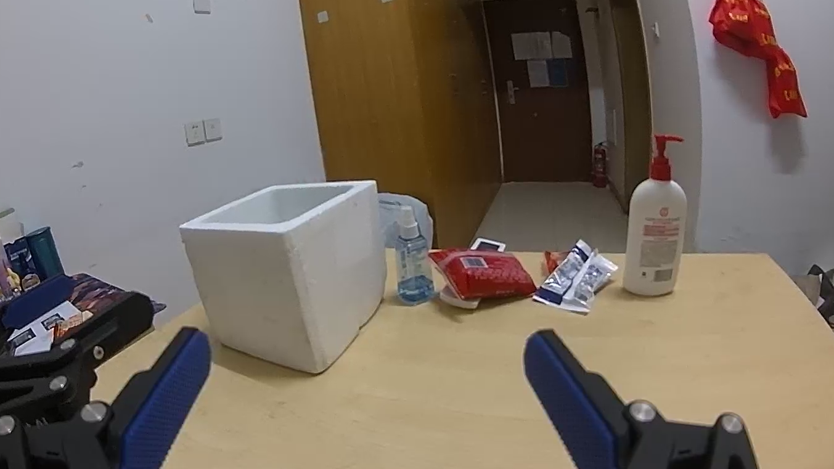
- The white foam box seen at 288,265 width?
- 23.2 cm
